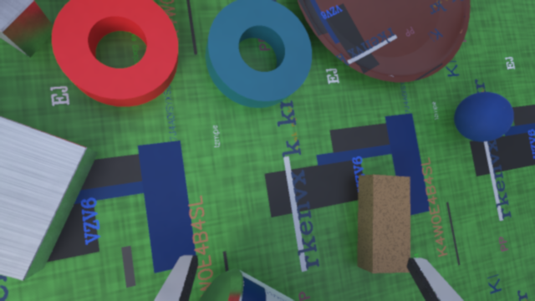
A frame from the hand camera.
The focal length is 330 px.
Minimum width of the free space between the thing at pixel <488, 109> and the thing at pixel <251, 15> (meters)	0.13 m
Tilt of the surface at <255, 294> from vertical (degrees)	27°
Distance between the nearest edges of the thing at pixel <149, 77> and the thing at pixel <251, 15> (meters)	0.02 m
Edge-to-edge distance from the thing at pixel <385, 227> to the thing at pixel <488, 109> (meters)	0.07 m
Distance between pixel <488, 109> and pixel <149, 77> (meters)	0.24 m
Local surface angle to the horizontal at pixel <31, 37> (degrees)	90°
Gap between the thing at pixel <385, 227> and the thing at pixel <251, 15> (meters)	0.08 m
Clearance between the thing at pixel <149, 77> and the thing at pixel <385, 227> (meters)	0.15 m
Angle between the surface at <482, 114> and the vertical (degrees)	40°
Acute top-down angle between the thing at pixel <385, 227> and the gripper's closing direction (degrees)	88°
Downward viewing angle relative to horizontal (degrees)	73°
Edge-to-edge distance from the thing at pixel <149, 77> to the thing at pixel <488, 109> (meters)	0.22 m
